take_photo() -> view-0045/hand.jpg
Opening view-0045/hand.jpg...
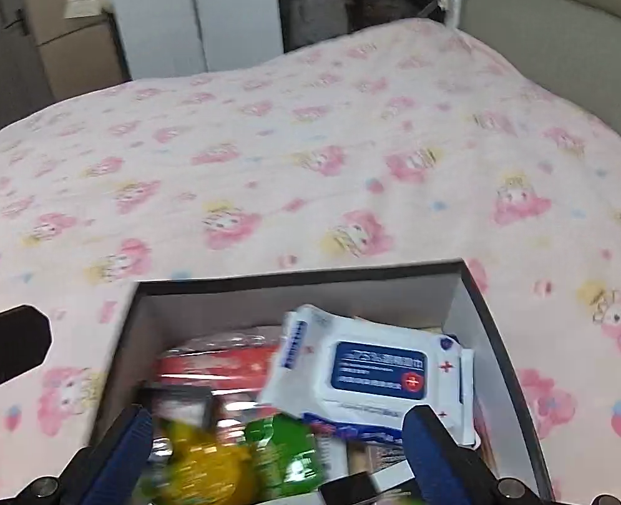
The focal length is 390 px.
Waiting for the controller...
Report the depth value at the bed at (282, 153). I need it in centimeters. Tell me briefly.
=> Depth: 66.0 centimetres.
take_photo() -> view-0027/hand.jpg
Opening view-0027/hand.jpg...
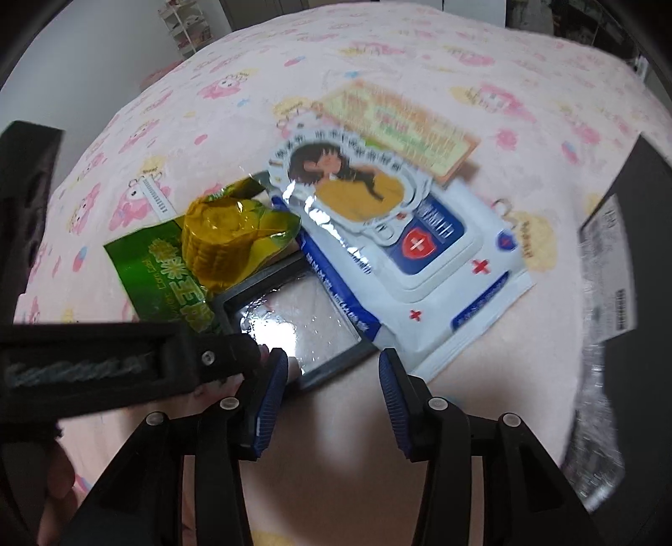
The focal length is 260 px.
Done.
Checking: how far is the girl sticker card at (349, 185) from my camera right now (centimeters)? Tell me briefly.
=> It's 13.9 centimetres away.
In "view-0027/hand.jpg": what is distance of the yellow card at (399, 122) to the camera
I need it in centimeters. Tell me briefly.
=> It's roughly 15.2 centimetres from the lens.
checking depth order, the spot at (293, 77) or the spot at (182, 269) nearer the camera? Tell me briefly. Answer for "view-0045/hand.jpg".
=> The spot at (182, 269) is closest.
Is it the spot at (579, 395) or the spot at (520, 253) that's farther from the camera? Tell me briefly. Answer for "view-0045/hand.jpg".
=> My answer is the spot at (520, 253).
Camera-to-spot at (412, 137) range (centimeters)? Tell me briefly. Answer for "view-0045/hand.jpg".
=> Around 62.3 centimetres.
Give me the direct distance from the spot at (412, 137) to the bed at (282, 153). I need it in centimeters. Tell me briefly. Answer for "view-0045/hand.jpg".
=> They're about 22.6 centimetres apart.
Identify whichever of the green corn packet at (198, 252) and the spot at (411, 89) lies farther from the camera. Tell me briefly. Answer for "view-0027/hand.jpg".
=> The spot at (411, 89) is farther.
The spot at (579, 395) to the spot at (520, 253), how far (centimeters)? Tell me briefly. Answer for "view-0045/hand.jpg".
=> Roughly 18.9 centimetres in a straight line.
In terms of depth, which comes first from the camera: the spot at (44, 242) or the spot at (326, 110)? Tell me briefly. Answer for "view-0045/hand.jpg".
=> It looks like the spot at (44, 242) is nearer.
